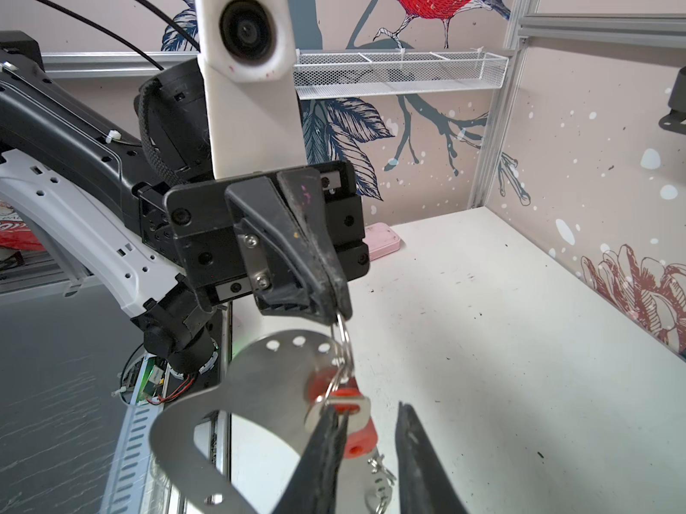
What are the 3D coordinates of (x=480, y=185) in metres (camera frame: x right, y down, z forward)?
(0.421, -0.206, 0.846)

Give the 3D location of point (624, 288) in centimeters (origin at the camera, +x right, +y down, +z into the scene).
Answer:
(56.9, 5.9, 53.4)

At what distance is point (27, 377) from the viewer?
500 millimetres

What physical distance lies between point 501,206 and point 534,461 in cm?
63.6

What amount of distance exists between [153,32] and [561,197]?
0.863 meters

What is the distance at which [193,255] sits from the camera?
0.151 meters

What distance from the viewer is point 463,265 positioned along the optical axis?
63.9 cm

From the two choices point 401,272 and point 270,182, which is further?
point 401,272

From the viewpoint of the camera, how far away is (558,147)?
613 millimetres

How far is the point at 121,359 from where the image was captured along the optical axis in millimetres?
511

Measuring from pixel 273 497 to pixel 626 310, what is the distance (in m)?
0.700

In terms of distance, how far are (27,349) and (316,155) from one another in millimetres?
615

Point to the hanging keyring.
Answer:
(358, 440)

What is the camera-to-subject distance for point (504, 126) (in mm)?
741

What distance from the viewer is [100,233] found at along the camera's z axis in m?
0.359

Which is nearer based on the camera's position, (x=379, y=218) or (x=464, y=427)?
(x=464, y=427)

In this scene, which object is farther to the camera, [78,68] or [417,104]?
[417,104]

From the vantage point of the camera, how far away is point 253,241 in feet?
0.477
